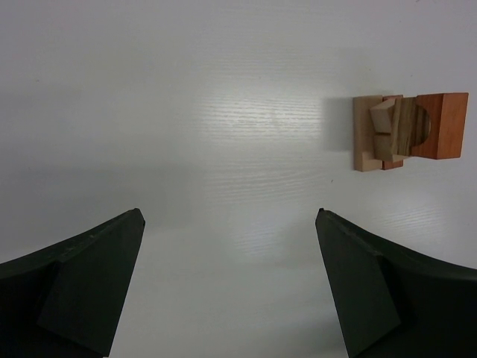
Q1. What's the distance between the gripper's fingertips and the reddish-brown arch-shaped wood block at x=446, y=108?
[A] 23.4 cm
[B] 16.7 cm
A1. A

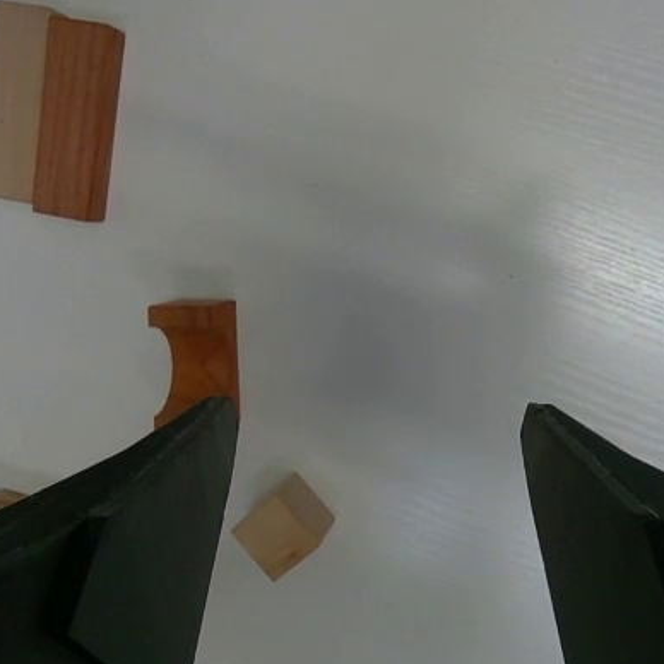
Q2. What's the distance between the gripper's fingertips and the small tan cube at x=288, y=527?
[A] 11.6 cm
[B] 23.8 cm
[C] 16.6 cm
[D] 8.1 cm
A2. C

